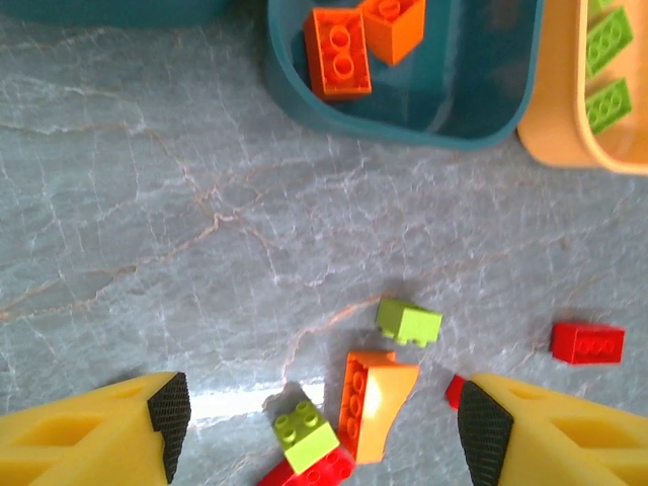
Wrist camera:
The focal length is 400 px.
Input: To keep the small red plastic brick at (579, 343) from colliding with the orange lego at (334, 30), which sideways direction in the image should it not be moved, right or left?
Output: left
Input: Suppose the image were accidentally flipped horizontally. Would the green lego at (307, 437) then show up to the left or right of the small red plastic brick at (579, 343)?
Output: right
